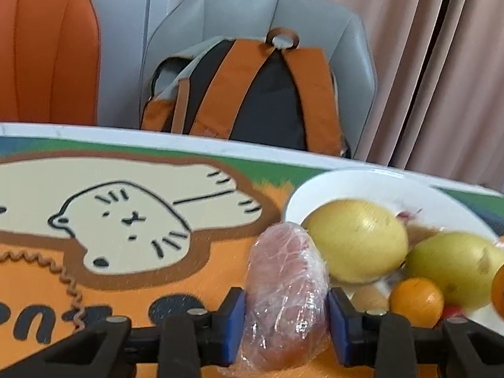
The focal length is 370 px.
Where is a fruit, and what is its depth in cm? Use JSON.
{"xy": [362, 243], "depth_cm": 23.7}
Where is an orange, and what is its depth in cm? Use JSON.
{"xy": [417, 299], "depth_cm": 22.7}
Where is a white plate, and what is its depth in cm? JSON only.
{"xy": [398, 192], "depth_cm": 34.4}
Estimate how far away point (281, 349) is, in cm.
12.6
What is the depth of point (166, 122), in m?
0.601
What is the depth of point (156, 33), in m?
0.647
